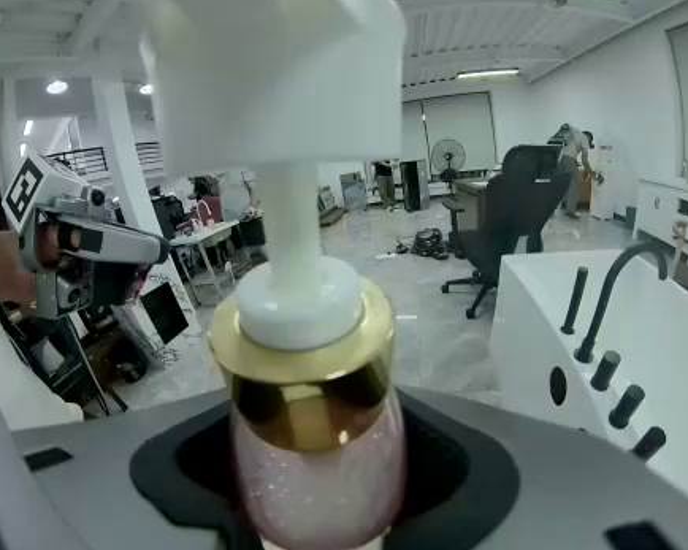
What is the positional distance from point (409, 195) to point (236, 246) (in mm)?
3549

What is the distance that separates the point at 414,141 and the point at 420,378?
217.41 inches

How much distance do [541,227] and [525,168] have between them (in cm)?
46.1

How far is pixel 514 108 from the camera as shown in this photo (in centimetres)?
422.2

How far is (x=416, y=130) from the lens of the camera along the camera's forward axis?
16.499 feet

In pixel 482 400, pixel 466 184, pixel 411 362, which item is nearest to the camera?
pixel 482 400

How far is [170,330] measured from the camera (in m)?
1.592

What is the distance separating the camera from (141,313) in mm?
1364

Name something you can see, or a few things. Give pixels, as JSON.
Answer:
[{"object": "bottle", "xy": [316, 455]}]

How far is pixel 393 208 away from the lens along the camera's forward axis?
5.061 m

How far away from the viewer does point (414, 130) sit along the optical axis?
5.034 metres

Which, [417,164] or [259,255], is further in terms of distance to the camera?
[417,164]

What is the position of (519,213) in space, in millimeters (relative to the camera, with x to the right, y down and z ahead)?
(931, -319, 1115)

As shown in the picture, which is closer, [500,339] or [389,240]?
[500,339]

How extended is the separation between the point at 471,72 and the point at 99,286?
5.421m

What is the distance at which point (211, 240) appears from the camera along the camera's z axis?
2403mm

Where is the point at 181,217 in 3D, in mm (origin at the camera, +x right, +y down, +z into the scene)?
(-2867, -1019, 3622)

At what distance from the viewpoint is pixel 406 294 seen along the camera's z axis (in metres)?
2.007
